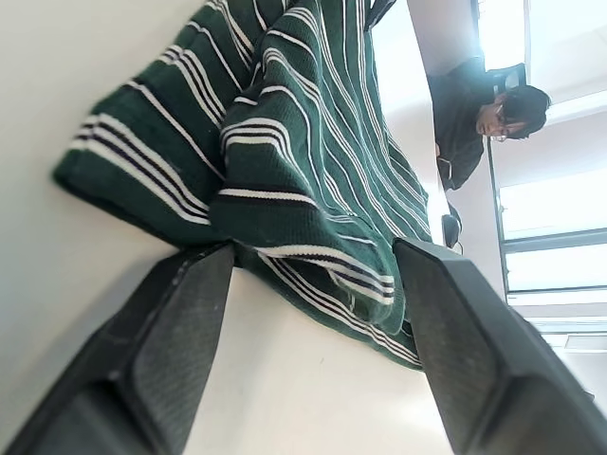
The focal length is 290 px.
Q: Distance of the point at (303, 19) from camera < 0.097 meters? True or false?
A: false
Q: Distance of the point at (111, 227) from camera < 0.04 meters? True or false?
A: false
Q: Distance of the point at (460, 297) from camera < 0.1 meters? True or false?
A: true
Q: Distance of the point at (66, 255) from camera < 0.1 meters? True or false?
A: true
Q: Distance of the point at (35, 193) from camera < 0.047 meters? True or false?
A: false
Q: Distance of the point at (173, 385) from camera < 0.045 meters? True or false?
A: false
Q: how far away is the point at (248, 192) from the camera in this shot
A: 0.084 meters
